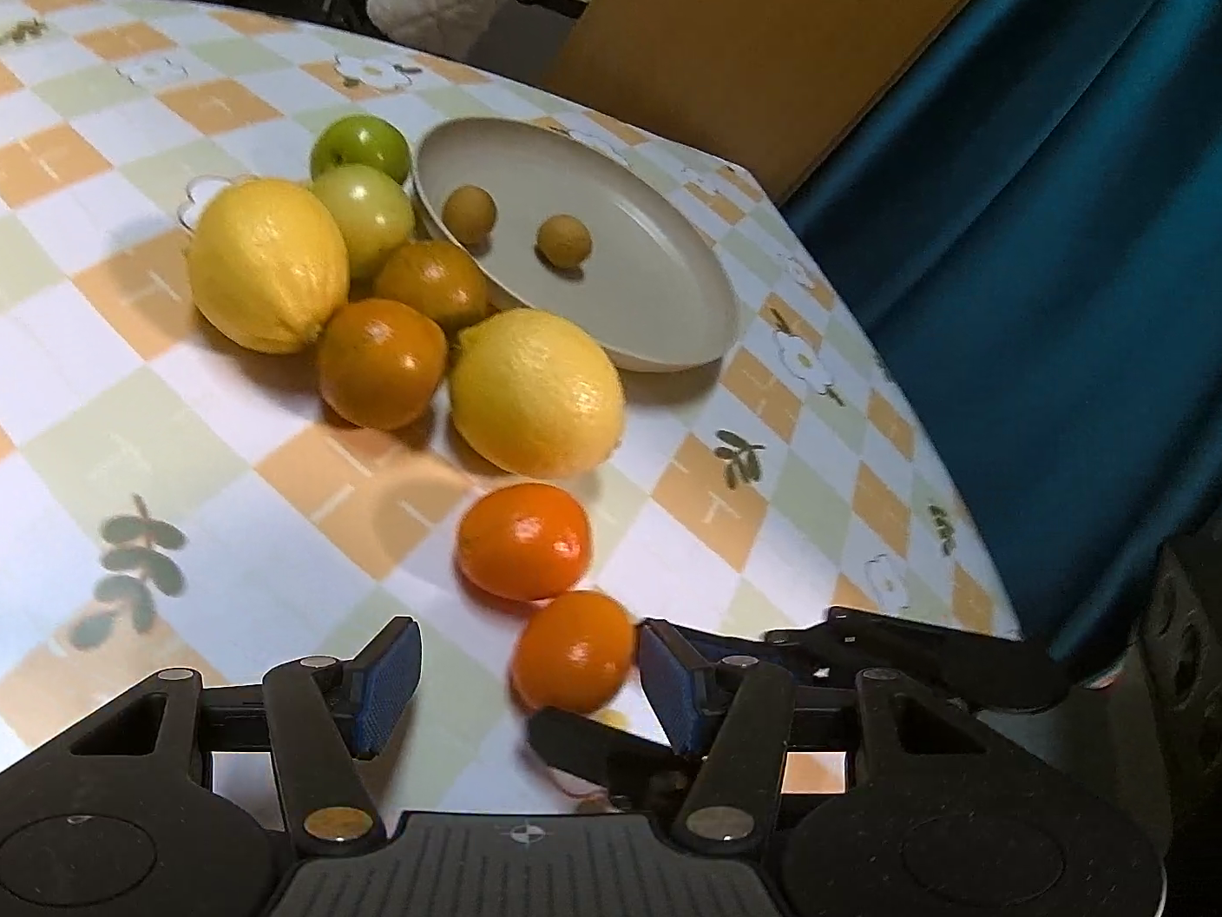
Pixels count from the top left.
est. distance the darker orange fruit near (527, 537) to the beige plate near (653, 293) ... 21.3 centimetres
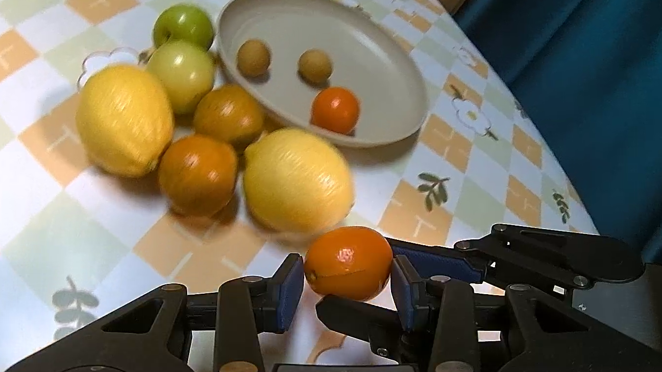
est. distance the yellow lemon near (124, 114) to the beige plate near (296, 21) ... 22.5 centimetres
